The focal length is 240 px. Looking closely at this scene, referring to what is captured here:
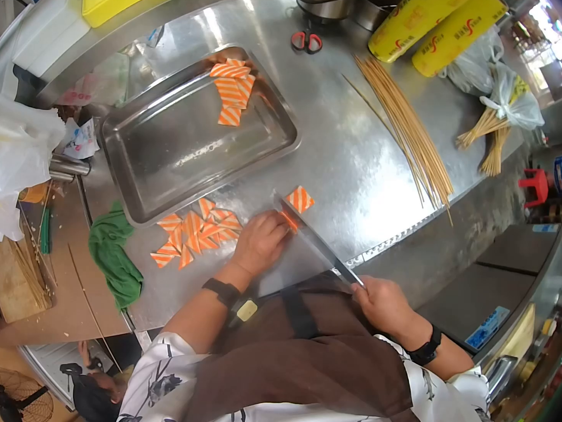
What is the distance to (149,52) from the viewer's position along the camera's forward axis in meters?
0.465

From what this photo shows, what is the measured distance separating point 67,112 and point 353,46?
893 mm

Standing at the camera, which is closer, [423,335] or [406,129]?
[423,335]

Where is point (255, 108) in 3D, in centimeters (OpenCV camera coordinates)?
(-5.0, -21.7, 47.0)

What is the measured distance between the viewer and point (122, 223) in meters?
0.432

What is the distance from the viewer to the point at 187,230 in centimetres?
45.0

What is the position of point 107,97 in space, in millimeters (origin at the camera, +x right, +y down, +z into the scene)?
(-412, -278, 408)

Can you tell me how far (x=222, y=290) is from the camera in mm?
374

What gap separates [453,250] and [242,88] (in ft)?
5.630

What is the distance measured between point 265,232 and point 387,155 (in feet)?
1.049

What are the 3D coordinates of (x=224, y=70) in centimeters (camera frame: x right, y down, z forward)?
(-11.2, -30.1, 43.2)

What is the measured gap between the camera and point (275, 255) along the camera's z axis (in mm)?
432

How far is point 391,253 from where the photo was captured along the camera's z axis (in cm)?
132.1

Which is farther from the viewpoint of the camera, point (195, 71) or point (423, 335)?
point (195, 71)

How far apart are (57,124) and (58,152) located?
0.215 meters

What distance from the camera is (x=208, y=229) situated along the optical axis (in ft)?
1.463

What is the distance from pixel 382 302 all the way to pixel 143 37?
0.792 meters

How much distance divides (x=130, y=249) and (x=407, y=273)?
59.67 inches

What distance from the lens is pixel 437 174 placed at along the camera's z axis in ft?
1.621

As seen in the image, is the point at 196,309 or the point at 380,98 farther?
the point at 380,98

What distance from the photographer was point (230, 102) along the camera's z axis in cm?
43.7
